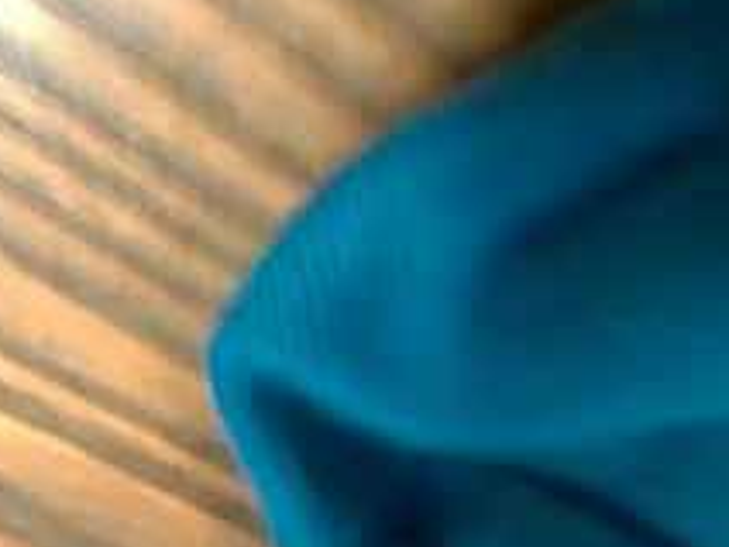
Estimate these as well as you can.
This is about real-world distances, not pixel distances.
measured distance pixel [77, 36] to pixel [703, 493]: 2.8 inches
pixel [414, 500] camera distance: 4.3 inches
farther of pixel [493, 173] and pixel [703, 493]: Pixel [703, 493]
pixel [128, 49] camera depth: 3.1 inches
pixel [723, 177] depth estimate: 3.1 inches
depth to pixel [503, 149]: 3.1 inches
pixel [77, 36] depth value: 3.0 inches
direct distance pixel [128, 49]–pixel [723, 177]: 1.7 inches
